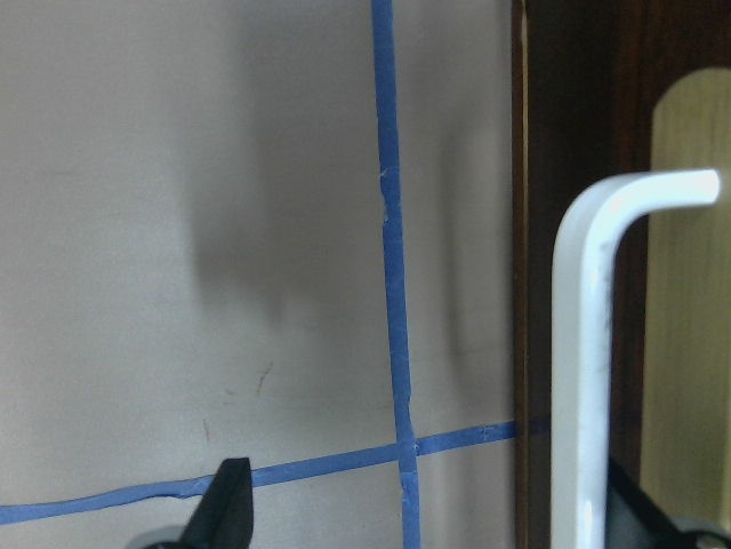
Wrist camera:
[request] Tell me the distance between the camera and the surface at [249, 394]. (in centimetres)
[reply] 26.2cm
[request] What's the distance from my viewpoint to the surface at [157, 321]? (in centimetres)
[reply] 24.7cm
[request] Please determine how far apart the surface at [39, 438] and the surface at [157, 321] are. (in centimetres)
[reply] 7.7cm
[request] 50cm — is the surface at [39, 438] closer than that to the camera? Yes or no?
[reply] yes
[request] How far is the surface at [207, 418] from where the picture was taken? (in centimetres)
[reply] 26.0cm
